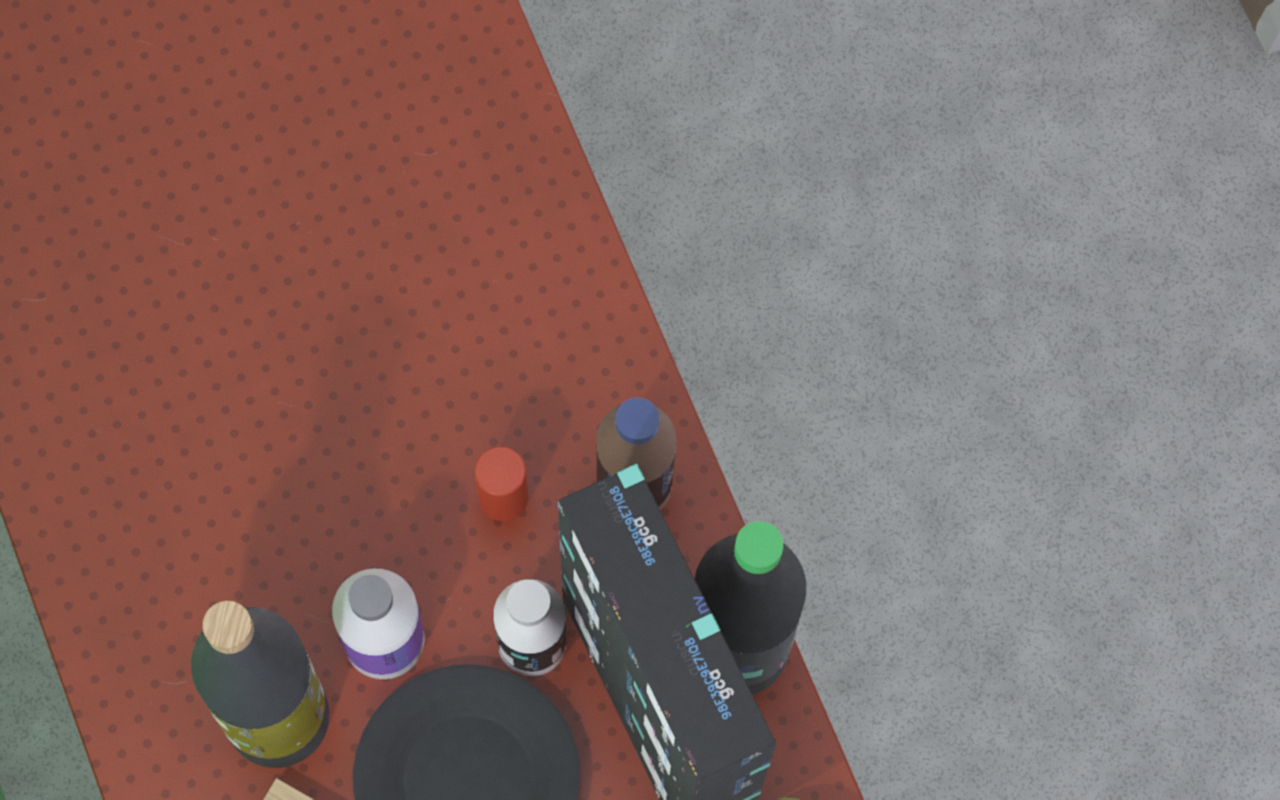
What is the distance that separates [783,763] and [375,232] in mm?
510

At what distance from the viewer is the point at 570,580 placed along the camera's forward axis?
6.594ft

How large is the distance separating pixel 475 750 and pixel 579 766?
78mm

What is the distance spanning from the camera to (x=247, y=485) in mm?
2152

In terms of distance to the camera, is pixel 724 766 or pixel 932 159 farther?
pixel 932 159

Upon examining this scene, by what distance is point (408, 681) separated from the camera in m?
2.092

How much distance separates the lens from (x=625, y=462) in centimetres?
202.7

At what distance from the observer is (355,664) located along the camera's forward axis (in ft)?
6.868

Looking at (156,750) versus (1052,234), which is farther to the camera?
(1052,234)

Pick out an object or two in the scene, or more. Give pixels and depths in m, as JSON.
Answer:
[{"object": "bottle", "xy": [530, 627], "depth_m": 2.007}]

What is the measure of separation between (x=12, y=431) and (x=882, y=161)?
1354 mm

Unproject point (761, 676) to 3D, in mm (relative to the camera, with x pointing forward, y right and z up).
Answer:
(2052, 86, -196)

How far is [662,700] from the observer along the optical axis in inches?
71.75

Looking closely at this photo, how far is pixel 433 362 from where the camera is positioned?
218.3 centimetres

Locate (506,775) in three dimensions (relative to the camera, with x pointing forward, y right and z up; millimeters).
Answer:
(2087, -96, -271)

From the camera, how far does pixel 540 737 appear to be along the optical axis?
2.088m

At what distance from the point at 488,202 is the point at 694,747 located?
0.570m

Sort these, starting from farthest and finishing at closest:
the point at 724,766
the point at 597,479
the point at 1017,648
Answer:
the point at 1017,648, the point at 597,479, the point at 724,766
